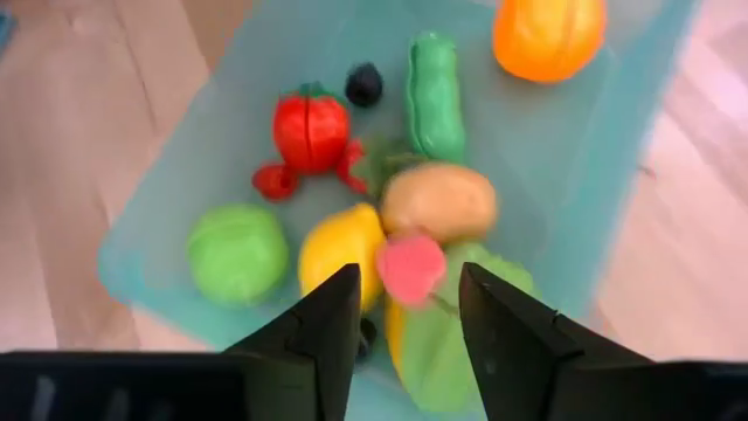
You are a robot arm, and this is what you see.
is the gripper on target to within 4 centimetres relative to the tan potato seen at <441, 201>? -> Yes.
Can you tell me if the red tomato seen at <311, 126> is right or left of the tan potato seen at <441, 201> in this shot? -> Left.
For reaching the green pod seen at <435, 96>, does the tan potato seen at <441, 201> go up or down in the picture? -> Up.
Toward the yellow lemon seen at <339, 248>, does the green pod seen at <435, 96> need to move up or down in the image? -> Down.
Would the green pod seen at <435, 96> need to move right or left in this photo to end up aligned with the gripper? -> Left.
Which way in the image, up or down, should the robot move the red tomato seen at <311, 126> to put it at the yellow lemon seen at <339, 248>? -> Down.
